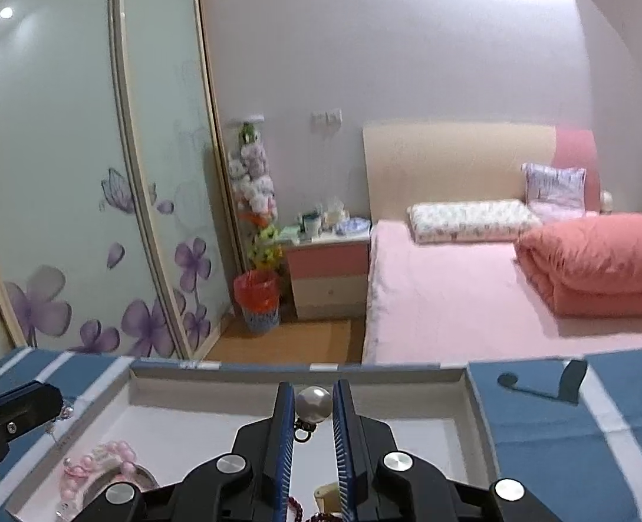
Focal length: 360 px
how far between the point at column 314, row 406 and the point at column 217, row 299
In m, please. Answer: 2.04m
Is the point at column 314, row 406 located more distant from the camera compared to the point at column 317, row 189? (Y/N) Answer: N
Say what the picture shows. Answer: The picture shows a black gripper holding a small shiny round object above an open box of jewelry, with a pink bedroom in the background.
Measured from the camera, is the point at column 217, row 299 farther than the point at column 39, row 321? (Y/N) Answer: Y
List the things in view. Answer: A gripper, a small shiny round object, an open white-lined box, beaded jewelry, a striped cloth, a bed, pillows, a folded quilt, a nightstand, a bin, stuffed toys and sliding doors with purple flowers are in view.
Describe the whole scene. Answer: A black two-fingered gripper holds a small shiny round object over an open white-lined box containing beaded jewelry, set on a blue and white striped surface. Behind it is a bedroom with a pink bed, a folded salmon-colored quilt, pillows and a pink and cream nightstand. On the left are frosted sliding doors decorated with purple flowers and butterflies, near a red bin and a column of stuffed toys.
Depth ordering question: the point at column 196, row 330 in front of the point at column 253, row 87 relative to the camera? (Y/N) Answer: Y
